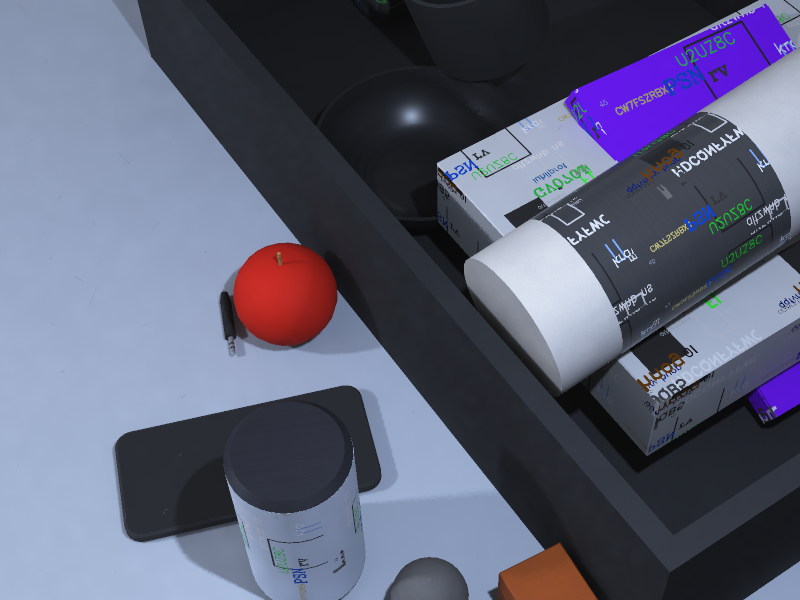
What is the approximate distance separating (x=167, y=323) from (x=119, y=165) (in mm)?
154

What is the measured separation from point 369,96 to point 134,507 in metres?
0.345

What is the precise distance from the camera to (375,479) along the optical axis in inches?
30.48

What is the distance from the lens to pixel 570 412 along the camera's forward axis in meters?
0.804

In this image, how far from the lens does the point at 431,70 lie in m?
0.936

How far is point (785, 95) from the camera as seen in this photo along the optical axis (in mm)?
699

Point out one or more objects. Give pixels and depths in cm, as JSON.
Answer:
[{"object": "bowl", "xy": [412, 132], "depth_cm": 94.7}, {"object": "plug", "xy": [228, 320], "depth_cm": 85.1}]

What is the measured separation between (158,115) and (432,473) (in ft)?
1.222

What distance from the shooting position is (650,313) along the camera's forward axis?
0.677 meters

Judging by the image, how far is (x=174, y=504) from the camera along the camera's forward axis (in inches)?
30.23

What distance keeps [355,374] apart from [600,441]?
0.160 meters

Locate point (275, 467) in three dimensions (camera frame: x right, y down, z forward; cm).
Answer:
(-6.2, 8.4, 65.0)

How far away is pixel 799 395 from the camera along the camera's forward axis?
773 mm

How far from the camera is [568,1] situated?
1.040 metres

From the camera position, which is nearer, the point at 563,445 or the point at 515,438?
the point at 563,445

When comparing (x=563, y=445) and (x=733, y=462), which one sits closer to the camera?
(x=563, y=445)

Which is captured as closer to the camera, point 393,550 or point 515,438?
point 515,438

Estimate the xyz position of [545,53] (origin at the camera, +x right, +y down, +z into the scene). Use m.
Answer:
(0.112, -0.190, 1.004)
